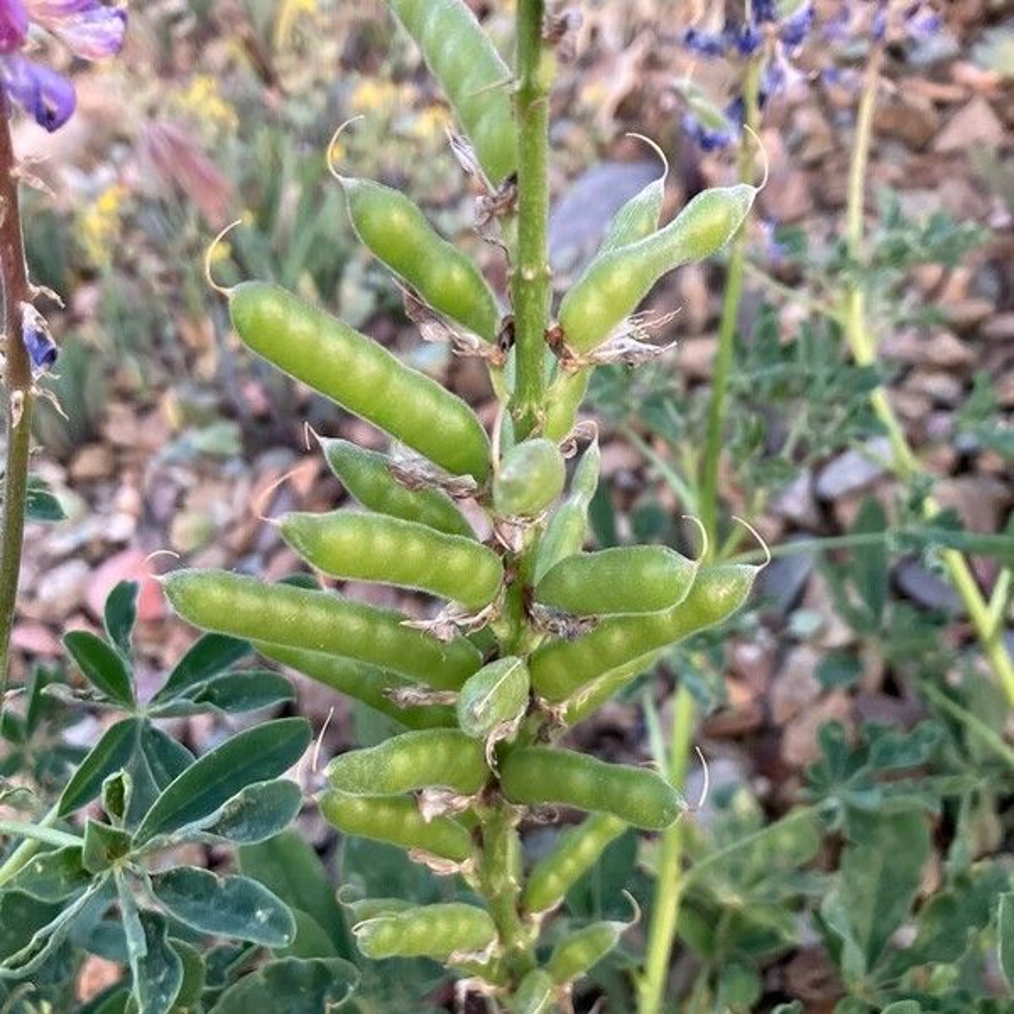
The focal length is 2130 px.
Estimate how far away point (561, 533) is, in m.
0.277
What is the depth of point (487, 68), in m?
0.260
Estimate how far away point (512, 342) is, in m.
0.259
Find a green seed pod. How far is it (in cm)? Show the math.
Location: (318, 624)
Edge pixels: (163, 583), (477, 668)
Apparent size = √((477 - 163)² + (668 - 583)²) = 325 px
True size ≈ 4.0 cm
Distance = focal length · true size / apparent size = 2130 · 4.0 / 325 = 26.2 cm
